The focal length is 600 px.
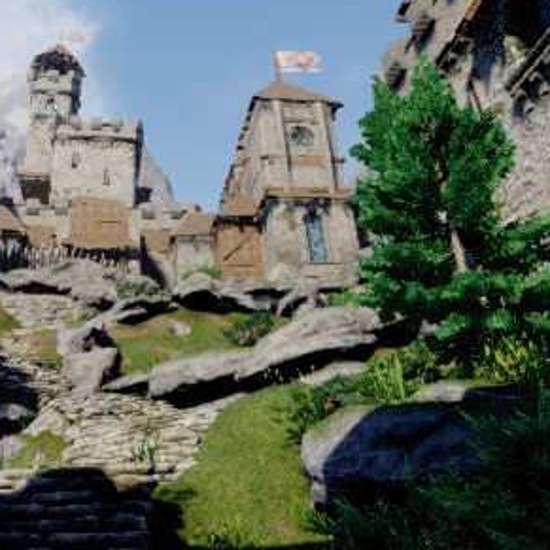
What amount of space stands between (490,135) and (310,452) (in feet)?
24.7

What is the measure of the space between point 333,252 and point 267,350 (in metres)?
25.4

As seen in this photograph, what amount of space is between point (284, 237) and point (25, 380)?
24.7m

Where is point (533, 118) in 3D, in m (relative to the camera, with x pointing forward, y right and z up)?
(21.79, 8.69, 5.52)

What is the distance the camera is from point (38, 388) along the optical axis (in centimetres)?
1777

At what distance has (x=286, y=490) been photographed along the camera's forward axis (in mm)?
9619

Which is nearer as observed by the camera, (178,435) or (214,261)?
(178,435)

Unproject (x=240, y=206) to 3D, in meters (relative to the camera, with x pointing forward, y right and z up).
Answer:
(46.00, -2.88, 5.38)

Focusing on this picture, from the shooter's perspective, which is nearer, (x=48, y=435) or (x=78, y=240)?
(x=48, y=435)

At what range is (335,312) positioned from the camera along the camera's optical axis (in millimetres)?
17674

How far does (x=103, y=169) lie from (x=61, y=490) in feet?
219

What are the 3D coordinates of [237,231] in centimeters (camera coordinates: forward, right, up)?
(4462, -307, 339)

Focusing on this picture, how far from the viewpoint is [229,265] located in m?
43.3

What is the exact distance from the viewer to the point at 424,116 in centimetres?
1297

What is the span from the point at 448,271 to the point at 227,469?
5753 millimetres

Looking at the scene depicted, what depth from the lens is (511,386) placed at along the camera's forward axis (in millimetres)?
8339

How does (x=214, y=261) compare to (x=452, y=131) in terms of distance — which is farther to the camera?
(x=214, y=261)

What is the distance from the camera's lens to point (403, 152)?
12.1 m

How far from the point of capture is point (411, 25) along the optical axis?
28.0 metres

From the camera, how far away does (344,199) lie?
43.9 meters

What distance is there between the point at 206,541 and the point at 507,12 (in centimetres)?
2192

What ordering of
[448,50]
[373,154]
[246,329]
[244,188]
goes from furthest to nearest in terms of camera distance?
[244,188] → [448,50] → [373,154] → [246,329]

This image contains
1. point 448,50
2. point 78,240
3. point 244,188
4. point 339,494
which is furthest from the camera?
point 244,188
